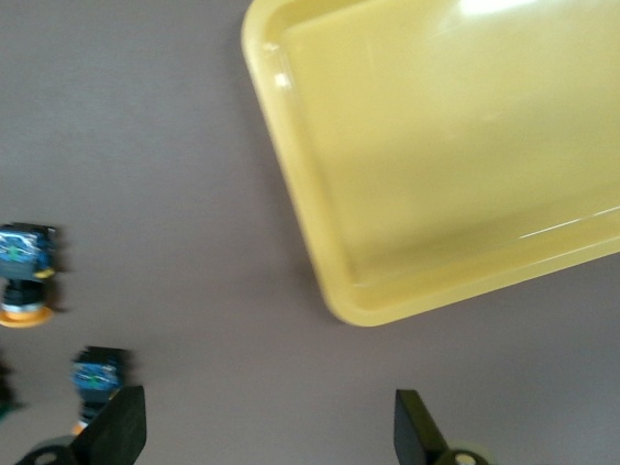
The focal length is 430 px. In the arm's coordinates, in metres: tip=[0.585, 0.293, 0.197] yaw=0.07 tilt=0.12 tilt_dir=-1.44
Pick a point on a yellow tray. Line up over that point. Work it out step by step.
Yellow tray: pixel (458, 120)
Spot straight below the gripper: (284, 255)
Gap right in the picture ≈ 0.141 m
Gap up in the picture ≈ 0.109 m
Picture right, in the arm's axes = (cos(yaw), sin(yaw)) = (cos(0.07), sin(0.07)) = (0.998, 0.070)
Picture up, in the arm's axes = (-sin(yaw), cos(yaw)) = (-0.070, 0.998)
Move = gap right × picture right + gap up × picture up = 0.141 × (0.998, 0.070) + 0.109 × (-0.070, 0.998) = (0.133, 0.119) m
Goal = tip + move = (0.585, 0.293) + (0.133, 0.119) = (0.718, 0.412) m
Distance to move = √(0.133² + 0.119²) = 0.178 m
Lined up to begin with (within 0.02 m)? 0.178 ≥ 0.02, so no
